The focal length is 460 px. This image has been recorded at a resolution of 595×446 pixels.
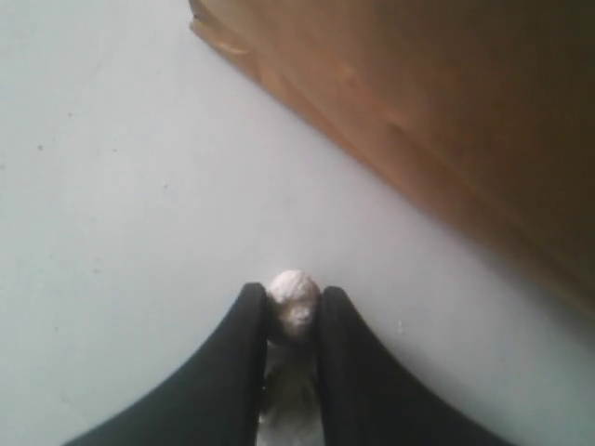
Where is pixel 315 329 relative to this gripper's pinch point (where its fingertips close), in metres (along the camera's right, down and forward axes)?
(0.006, 0.002, 0.003)

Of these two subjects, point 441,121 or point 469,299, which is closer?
point 441,121

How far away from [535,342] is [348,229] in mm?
60

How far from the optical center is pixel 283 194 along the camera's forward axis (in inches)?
5.52

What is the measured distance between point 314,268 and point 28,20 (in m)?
0.126

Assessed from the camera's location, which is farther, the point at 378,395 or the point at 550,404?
the point at 550,404

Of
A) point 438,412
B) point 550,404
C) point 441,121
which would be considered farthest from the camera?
point 550,404

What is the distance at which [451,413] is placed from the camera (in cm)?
6.8

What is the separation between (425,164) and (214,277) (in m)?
0.067

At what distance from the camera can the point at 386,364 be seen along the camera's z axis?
8.3 cm

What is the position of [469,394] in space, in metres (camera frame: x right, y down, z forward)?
(0.046, 0.051, 0.125)

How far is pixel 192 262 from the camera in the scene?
0.134 meters

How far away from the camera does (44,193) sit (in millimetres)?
139

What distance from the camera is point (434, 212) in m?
0.137

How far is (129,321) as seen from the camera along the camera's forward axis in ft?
0.423

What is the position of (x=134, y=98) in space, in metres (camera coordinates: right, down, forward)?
(-0.052, -0.034, 0.148)

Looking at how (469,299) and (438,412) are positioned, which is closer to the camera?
(438,412)

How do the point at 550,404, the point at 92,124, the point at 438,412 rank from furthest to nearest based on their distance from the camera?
1. the point at 92,124
2. the point at 550,404
3. the point at 438,412

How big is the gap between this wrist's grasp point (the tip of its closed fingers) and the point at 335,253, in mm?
26

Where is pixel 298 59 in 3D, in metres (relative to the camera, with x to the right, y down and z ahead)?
(0.001, -0.037, 0.118)

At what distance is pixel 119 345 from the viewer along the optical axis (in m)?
0.127

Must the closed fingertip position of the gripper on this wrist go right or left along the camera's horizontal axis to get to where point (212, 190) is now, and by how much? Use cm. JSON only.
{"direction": "left", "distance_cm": 2.5}

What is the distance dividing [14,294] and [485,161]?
13.0cm

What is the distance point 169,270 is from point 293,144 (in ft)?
0.176

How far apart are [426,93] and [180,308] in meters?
0.087

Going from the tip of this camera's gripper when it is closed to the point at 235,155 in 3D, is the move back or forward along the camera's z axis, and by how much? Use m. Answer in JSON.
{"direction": "forward", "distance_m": 0.023}

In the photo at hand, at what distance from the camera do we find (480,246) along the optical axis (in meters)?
0.136
